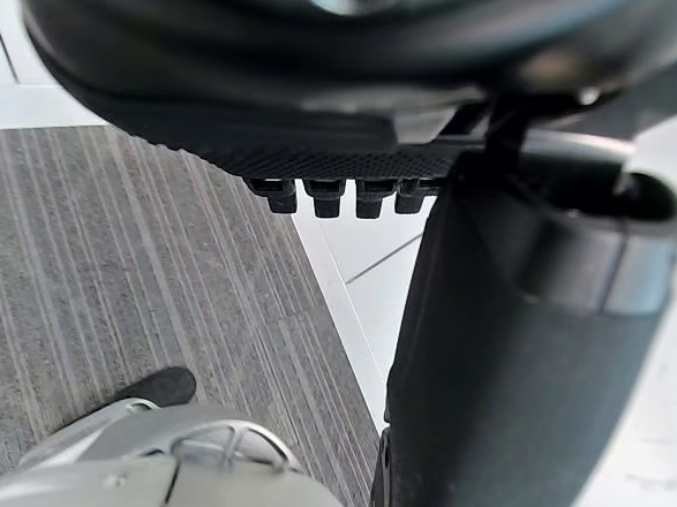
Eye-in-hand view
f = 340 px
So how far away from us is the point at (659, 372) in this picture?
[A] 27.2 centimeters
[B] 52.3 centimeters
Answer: [A] 27.2 centimeters
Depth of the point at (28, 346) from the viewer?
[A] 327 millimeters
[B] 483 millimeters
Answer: [B] 483 millimeters
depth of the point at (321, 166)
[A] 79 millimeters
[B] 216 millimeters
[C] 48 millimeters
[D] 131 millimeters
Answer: [A] 79 millimeters
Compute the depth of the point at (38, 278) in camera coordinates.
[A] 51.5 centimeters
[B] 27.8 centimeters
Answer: [A] 51.5 centimeters
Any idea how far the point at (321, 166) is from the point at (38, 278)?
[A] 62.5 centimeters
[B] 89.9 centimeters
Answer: [A] 62.5 centimeters
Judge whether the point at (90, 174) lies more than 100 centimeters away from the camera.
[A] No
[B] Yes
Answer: [A] No
